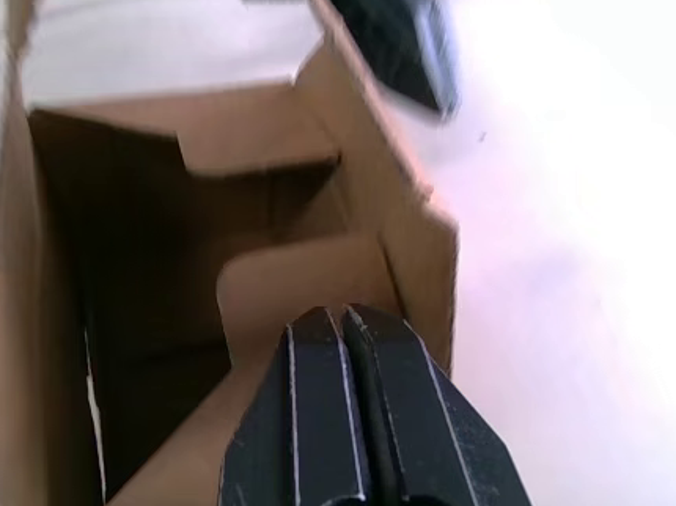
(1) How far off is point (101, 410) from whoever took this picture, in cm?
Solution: 12.9 cm
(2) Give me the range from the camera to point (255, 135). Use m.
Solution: 0.137 m
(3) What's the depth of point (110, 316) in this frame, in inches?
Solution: 5.7 in
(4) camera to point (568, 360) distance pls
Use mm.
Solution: 167 mm
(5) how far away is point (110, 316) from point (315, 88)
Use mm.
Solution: 73 mm
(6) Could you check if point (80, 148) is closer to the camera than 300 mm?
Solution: yes
